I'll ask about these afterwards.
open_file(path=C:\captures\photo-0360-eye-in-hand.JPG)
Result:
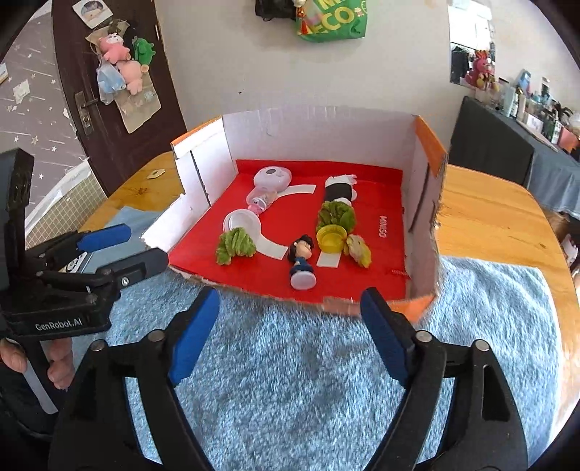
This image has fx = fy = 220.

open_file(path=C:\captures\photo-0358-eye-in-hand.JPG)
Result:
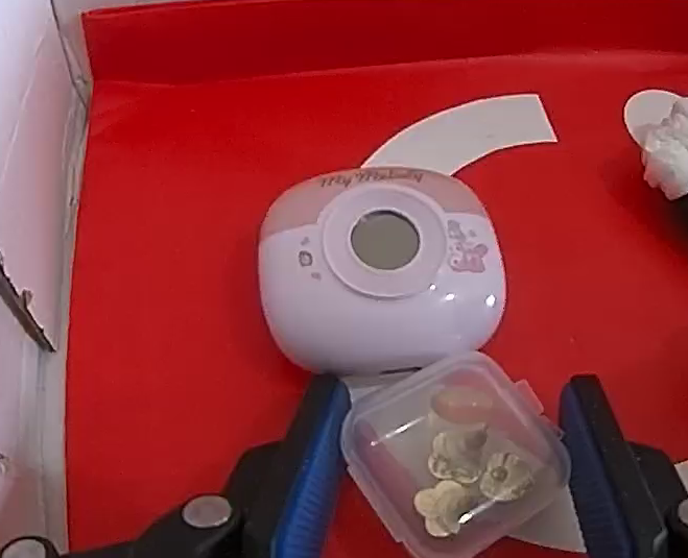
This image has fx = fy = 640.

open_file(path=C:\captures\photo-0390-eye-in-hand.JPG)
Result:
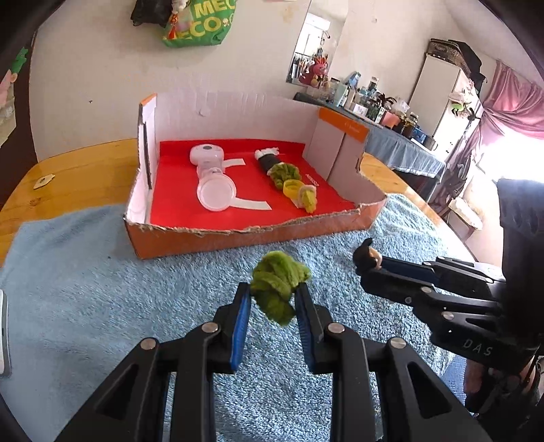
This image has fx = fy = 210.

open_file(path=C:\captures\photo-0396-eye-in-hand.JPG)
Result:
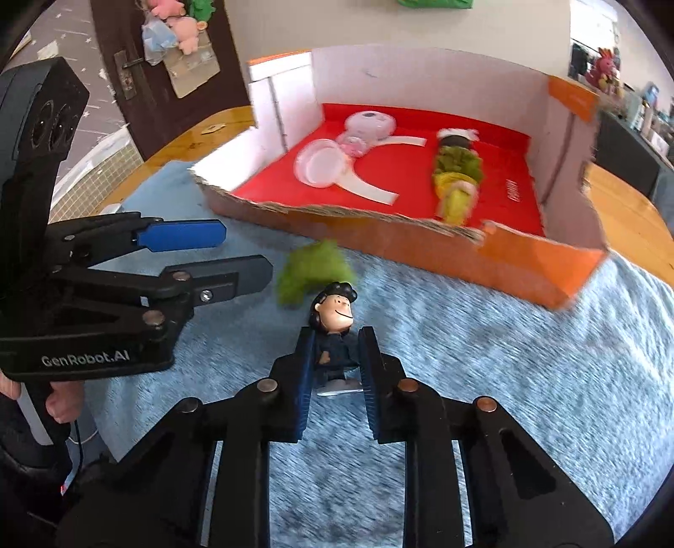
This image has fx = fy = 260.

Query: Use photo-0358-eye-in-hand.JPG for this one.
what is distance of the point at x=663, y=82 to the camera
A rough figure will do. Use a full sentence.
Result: The z-distance from the camera to the point at x=663, y=82 is 19 cm.
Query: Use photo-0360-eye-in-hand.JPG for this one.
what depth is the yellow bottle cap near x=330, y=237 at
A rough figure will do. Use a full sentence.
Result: The depth of the yellow bottle cap near x=330, y=237 is 23 cm.
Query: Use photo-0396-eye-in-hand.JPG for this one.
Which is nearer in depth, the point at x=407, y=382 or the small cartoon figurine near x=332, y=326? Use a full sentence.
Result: Weighing the point at x=407, y=382 against the small cartoon figurine near x=332, y=326 for camera distance, the nearer is the point at x=407, y=382.
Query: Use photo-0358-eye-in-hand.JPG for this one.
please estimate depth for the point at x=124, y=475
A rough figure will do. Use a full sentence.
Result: The point at x=124, y=475 lies at roughly 12 cm from the camera.
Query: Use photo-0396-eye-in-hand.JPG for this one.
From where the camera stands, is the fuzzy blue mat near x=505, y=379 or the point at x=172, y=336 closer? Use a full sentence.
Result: Measured from the camera, the closer of the fuzzy blue mat near x=505, y=379 and the point at x=172, y=336 is the point at x=172, y=336.
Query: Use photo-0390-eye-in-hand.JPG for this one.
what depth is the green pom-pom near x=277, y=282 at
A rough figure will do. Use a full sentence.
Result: The distance between the lens and the green pom-pom near x=277, y=282 is 11 cm.
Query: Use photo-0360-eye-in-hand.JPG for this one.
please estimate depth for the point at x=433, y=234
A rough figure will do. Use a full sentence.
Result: The distance between the camera and the point at x=433, y=234 comes out to 16 cm.
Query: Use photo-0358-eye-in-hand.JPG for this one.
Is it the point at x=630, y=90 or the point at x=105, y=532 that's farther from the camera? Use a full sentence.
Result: Seen from the camera, of the point at x=630, y=90 and the point at x=105, y=532 the further one is the point at x=630, y=90.
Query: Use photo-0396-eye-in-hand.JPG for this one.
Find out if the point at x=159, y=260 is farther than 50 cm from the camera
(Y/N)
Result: N
